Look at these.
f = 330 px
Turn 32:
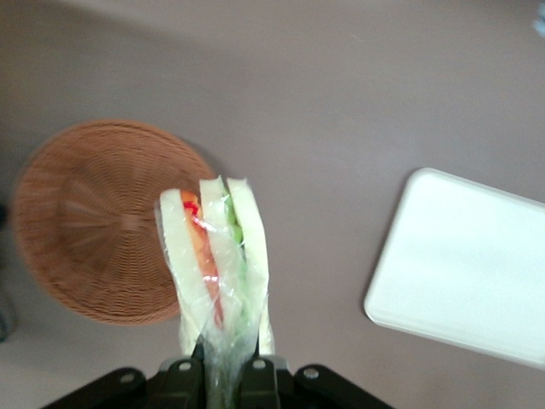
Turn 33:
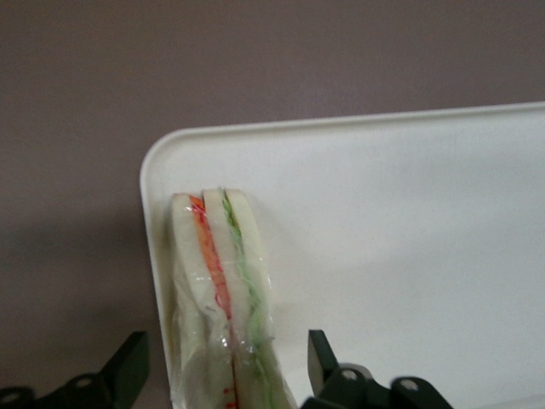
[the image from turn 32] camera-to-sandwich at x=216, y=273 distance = 0.143 metres
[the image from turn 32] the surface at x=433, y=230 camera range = 0.533 metres
